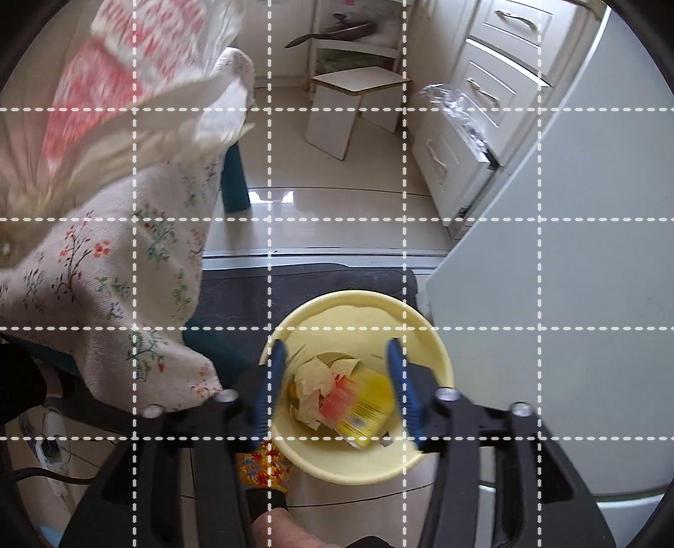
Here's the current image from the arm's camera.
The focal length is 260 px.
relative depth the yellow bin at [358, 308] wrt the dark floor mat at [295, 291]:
-24 cm.
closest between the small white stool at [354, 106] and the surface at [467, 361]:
The surface at [467, 361].
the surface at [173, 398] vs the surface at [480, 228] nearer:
The surface at [173, 398].
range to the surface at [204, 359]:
16 cm.
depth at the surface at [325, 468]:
21 cm.
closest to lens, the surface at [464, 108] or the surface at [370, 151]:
The surface at [464, 108].
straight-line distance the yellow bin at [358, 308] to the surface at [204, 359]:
20 cm.
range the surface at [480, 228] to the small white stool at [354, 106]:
53 cm.
